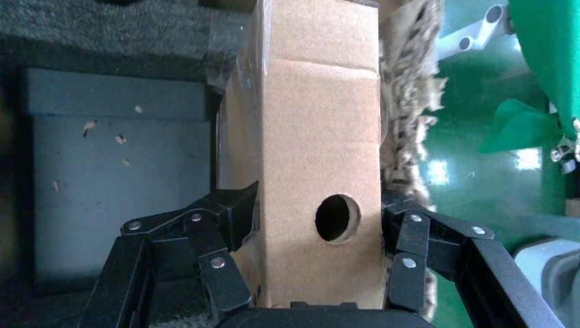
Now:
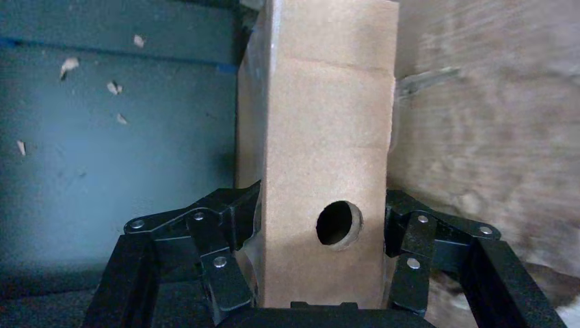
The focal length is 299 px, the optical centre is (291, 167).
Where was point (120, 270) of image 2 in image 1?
on the gripper
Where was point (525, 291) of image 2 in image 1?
on the gripper
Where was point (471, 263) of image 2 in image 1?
on the gripper
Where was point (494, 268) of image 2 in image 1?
on the gripper
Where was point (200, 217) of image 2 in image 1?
on the gripper
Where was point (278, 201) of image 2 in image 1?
moved
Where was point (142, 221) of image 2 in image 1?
on the gripper
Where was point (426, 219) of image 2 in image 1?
on the gripper
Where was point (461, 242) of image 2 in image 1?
on the gripper
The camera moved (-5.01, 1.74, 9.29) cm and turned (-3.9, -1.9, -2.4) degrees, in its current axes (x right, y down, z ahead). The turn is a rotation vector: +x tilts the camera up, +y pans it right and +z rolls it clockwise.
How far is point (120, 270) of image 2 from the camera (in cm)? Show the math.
In image 1: it moves with the camera, so can't triangulate
Estimated depth: about 8.4 cm
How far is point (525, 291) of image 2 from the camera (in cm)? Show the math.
In image 1: it moves with the camera, so can't triangulate
Estimated depth: about 8.0 cm
